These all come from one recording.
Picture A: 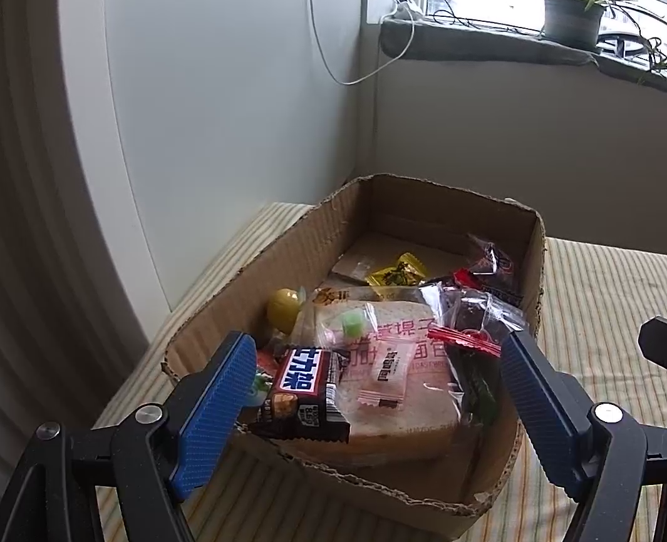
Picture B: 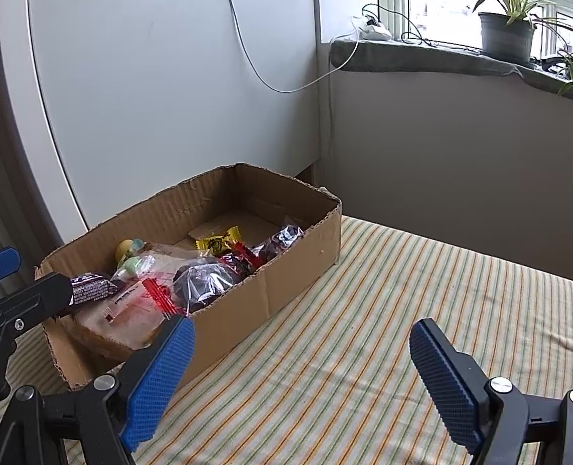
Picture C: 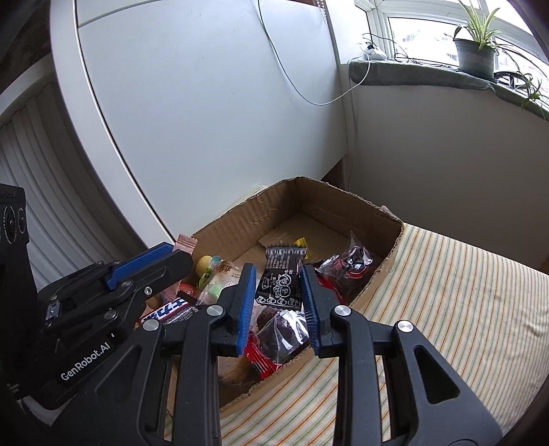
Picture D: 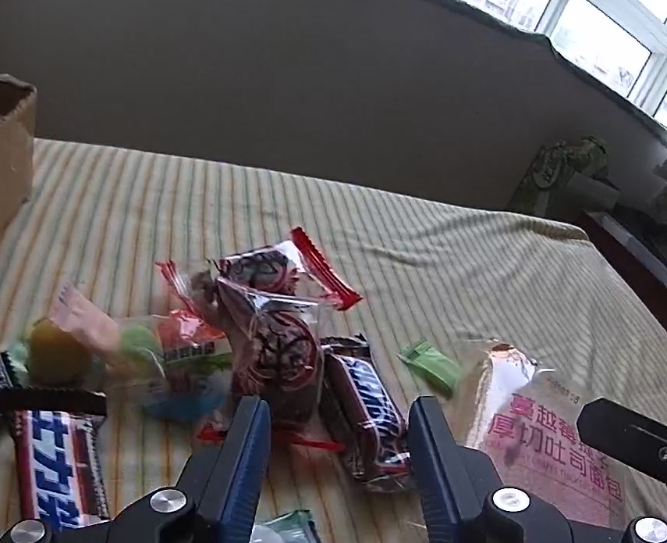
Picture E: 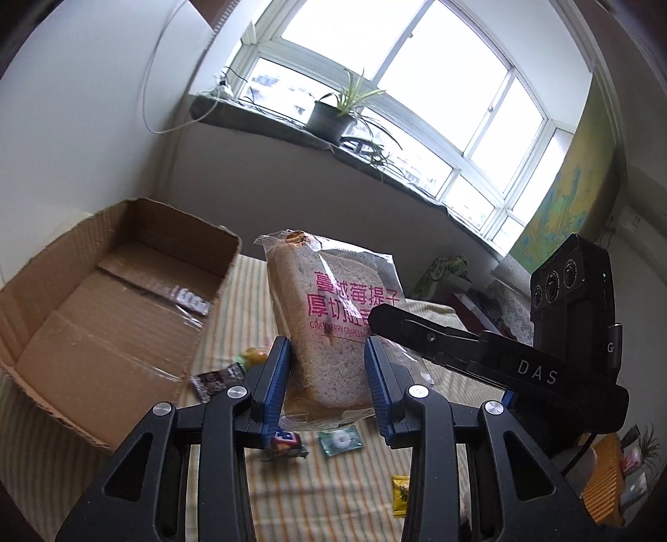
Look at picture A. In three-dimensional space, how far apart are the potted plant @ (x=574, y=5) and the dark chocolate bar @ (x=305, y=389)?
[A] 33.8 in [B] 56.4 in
[A]
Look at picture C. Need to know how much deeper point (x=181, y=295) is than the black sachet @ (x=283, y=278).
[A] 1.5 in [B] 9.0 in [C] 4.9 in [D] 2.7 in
[D]
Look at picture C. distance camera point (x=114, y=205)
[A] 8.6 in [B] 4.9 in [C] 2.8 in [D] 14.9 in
[A]
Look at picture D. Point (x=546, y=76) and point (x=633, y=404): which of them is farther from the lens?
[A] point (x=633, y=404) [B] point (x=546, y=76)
[B]
